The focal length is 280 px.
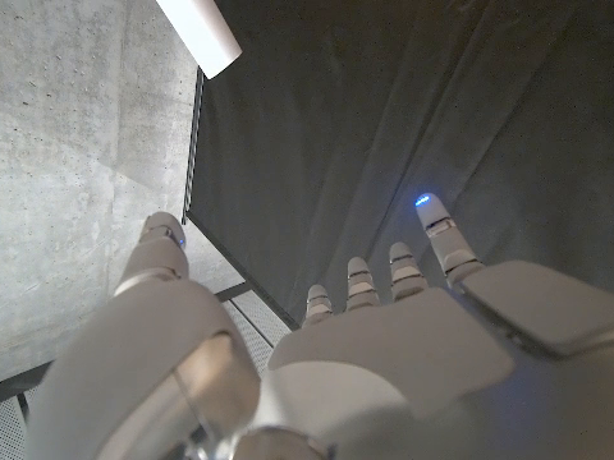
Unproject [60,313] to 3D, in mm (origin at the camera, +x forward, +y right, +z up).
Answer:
(991, -888, -278)

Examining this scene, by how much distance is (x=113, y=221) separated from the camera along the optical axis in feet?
3.195

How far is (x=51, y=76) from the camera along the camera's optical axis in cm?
70.2

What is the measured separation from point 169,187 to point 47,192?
34.6 centimetres

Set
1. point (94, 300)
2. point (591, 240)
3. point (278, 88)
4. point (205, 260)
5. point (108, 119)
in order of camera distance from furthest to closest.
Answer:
point (205, 260) > point (94, 300) > point (108, 119) > point (278, 88) > point (591, 240)

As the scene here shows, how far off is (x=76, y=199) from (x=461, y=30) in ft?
3.455

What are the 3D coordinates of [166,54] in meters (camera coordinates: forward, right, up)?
(0.859, -0.418, 0.480)

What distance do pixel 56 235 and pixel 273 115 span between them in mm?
767

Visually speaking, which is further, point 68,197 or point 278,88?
point 68,197

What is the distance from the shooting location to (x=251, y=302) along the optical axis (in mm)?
1539

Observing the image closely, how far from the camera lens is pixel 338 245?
62.8 centimetres

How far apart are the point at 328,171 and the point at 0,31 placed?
758 mm

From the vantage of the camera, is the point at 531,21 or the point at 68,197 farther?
the point at 68,197

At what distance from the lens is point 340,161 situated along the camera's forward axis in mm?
605

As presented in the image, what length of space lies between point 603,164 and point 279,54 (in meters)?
0.622

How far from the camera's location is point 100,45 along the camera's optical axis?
743 mm

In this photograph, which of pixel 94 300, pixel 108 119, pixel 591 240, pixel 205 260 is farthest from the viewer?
pixel 205 260

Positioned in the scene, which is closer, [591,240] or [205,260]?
[591,240]

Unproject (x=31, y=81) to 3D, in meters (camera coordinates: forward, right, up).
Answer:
(0.681, -0.661, 0.327)

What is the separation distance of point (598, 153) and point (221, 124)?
2.671ft

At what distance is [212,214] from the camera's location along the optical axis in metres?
0.936

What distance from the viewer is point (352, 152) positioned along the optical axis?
586 mm

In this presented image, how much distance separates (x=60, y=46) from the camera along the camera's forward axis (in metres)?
0.692
